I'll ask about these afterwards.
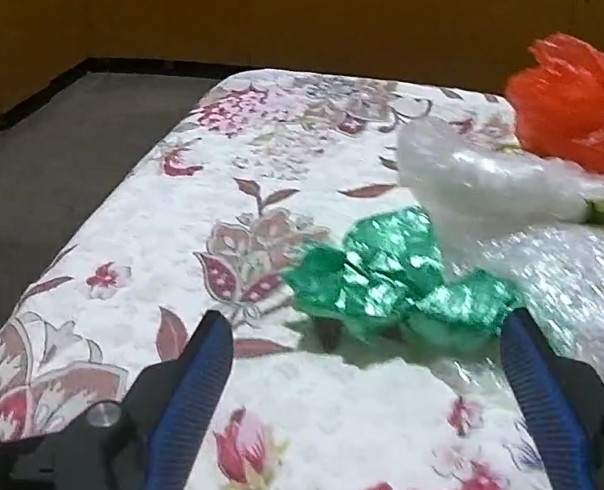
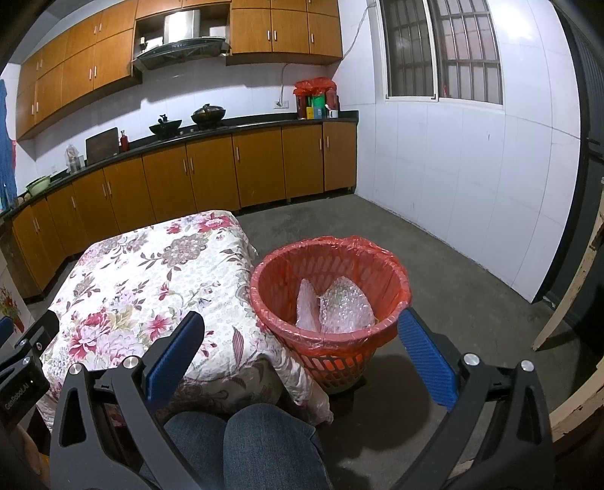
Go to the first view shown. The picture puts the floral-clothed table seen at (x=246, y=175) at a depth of 34 centimeters.
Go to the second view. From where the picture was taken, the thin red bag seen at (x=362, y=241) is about 50 centimeters away.
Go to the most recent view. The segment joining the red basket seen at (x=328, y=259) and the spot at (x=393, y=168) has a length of 153 centimeters.
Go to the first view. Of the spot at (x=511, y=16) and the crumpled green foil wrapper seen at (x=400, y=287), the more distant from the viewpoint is the spot at (x=511, y=16).
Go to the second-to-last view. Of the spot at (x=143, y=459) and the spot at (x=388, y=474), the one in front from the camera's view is the spot at (x=143, y=459).
